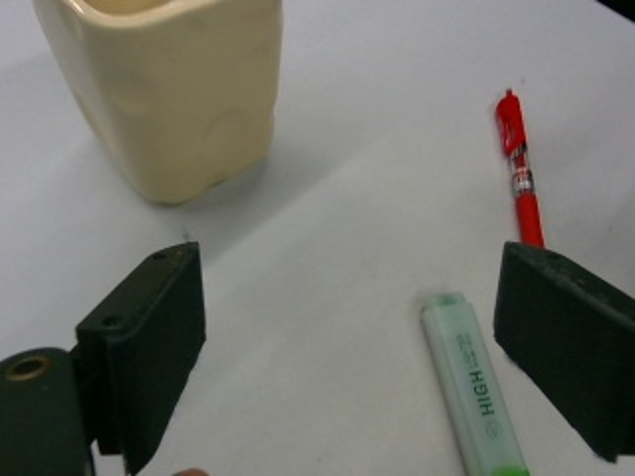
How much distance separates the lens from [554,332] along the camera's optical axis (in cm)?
8.0

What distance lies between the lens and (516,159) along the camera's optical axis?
274mm

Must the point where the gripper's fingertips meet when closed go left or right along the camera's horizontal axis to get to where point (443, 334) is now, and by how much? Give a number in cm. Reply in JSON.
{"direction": "right", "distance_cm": 5.1}

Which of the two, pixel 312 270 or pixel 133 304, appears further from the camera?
pixel 312 270

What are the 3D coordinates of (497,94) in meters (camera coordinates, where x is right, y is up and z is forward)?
(0.132, 0.106, 0.316)

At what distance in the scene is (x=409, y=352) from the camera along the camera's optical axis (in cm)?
21.2

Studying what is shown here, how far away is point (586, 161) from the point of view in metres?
0.294

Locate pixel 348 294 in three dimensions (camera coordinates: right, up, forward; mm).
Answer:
(16, -29, 223)

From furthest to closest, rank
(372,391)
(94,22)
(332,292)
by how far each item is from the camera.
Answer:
1. (332,292)
2. (372,391)
3. (94,22)

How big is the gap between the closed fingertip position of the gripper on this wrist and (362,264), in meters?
0.120

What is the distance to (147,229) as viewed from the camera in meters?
0.226

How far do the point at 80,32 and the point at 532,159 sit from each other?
0.876 ft

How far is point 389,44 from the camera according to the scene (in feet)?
1.077

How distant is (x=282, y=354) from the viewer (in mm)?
204

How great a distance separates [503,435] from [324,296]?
0.331 ft

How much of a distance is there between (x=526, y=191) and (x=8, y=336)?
0.283 m

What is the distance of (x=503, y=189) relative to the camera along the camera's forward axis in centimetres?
27.2

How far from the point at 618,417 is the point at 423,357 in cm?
14.6

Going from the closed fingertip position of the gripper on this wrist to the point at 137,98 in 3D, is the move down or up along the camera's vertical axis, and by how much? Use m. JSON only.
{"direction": "up", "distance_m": 0.060}

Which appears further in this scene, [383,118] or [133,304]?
[383,118]

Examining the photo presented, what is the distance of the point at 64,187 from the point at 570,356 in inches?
9.62

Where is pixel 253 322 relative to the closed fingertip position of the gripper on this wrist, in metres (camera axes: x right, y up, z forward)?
(-0.040, -0.033, 0.096)

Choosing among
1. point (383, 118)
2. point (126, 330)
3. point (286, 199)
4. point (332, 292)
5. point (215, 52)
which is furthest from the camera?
point (383, 118)

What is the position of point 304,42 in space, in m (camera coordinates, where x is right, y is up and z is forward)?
(-0.010, 0.144, 0.317)

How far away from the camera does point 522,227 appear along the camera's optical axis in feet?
0.823

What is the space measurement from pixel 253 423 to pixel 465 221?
16.3 centimetres

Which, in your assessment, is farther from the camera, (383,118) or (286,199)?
(383,118)
